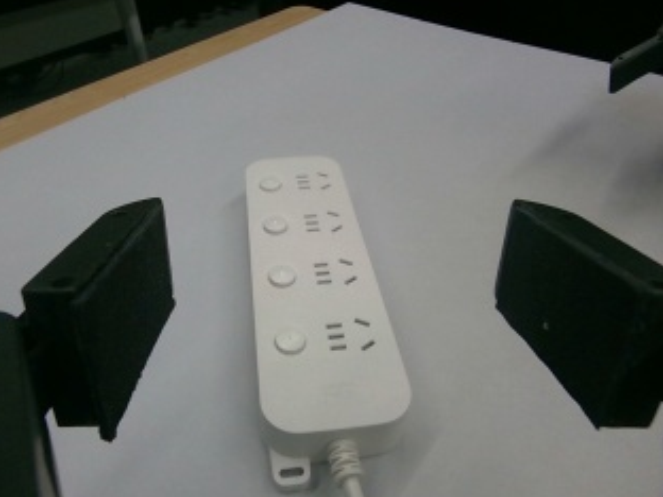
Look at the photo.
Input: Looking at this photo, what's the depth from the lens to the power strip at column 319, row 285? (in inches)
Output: 9.9
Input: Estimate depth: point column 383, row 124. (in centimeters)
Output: 44.8
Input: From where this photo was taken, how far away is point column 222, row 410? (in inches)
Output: 9.0
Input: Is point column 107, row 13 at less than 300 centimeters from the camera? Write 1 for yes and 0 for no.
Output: 1
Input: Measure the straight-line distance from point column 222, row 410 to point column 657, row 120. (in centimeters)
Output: 48.6
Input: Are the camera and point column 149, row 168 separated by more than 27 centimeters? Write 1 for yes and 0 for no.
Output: 1
